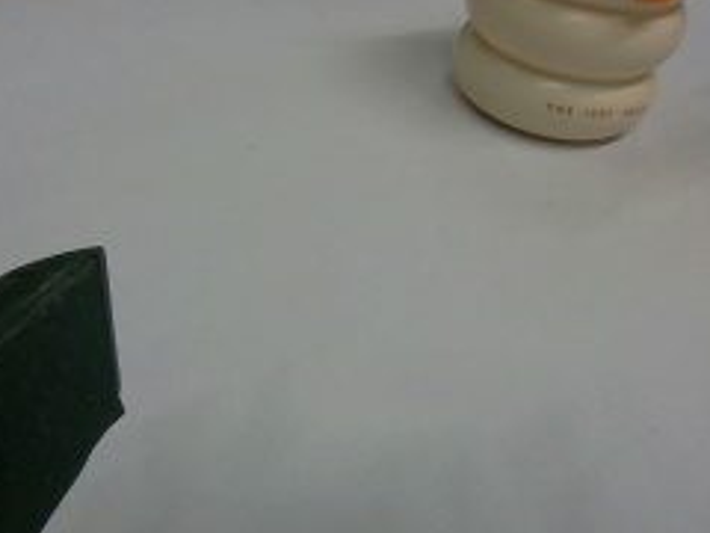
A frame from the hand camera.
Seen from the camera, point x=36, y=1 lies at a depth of 35.3 cm.
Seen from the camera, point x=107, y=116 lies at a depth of 28.0 cm.
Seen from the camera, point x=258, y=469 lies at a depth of 17.1 cm.
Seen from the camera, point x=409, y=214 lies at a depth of 25.4 cm.
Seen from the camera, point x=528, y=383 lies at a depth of 20.1 cm.
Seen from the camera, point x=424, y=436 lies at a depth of 18.4 cm.
